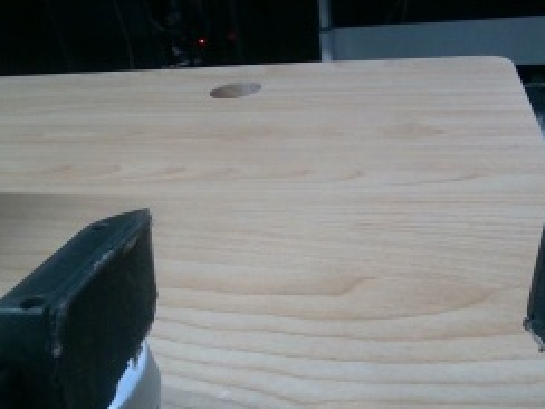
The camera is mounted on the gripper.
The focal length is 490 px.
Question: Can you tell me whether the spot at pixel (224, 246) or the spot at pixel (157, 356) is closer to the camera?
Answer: spot at pixel (157, 356)

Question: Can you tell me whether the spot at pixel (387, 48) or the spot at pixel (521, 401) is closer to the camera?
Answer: spot at pixel (521, 401)

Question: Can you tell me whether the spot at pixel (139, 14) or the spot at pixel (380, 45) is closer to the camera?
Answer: spot at pixel (380, 45)

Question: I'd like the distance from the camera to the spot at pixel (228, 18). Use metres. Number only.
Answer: 1.87

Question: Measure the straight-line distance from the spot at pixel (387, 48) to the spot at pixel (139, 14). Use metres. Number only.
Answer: 0.90

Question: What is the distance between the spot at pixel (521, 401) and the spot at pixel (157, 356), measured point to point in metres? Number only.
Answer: 0.13

